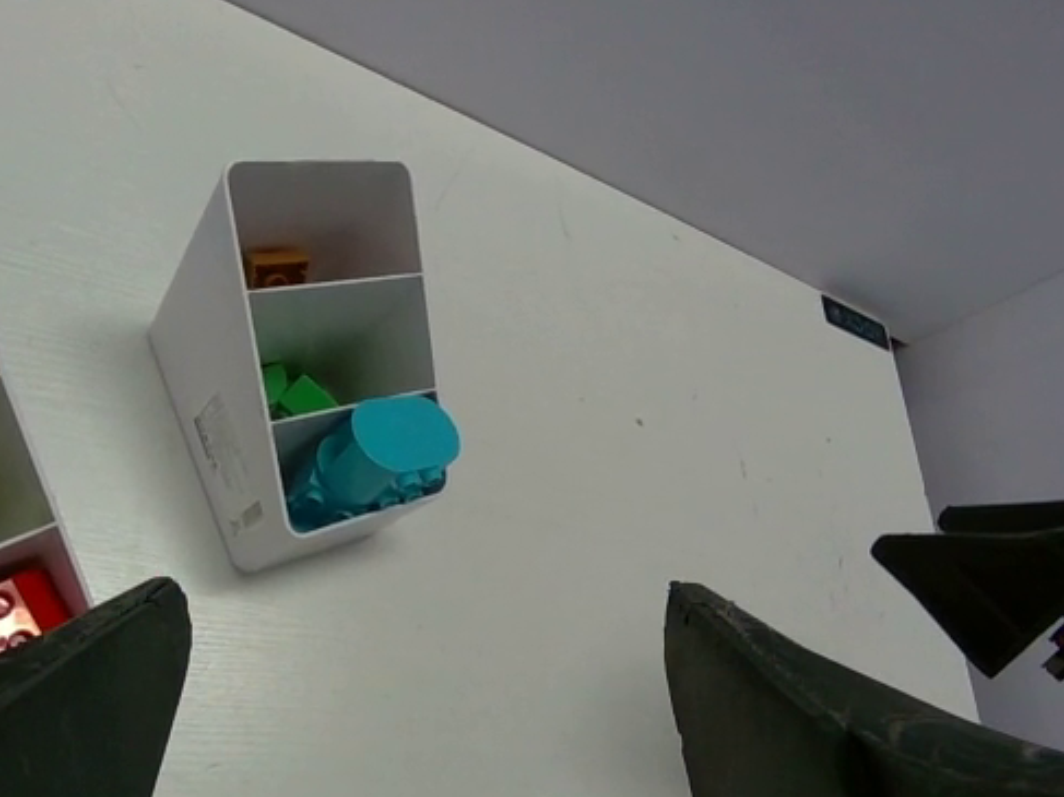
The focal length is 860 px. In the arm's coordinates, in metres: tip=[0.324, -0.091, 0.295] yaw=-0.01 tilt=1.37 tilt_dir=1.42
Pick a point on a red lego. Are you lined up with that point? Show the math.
Red lego: at (16, 610)
Going straight down, the gripper lands at: (73, 777)
Offset right in the picture ≈ -0.042 m
Offset up in the picture ≈ 0.049 m
Picture right, in the arm's axes = (cos(yaw), sin(yaw)) = (cos(-0.01), sin(-0.01)) = (1.000, -0.010)
Picture up, in the arm's axes = (-sin(yaw), cos(yaw)) = (0.010, 1.000)
Move = offset right * picture right + offset up * picture up = -0.042 * (1.000, -0.010) + 0.049 * (0.010, 1.000) = (-0.042, 0.049) m
Goal = tip + move = (0.324, -0.091) + (-0.042, 0.049) = (0.282, -0.042) m
Distance to move = sqrt((-0.042)^2 + 0.049^2) = 0.065 m
Lined up (within 0.02 m)? 0.065 >= 0.02, so no
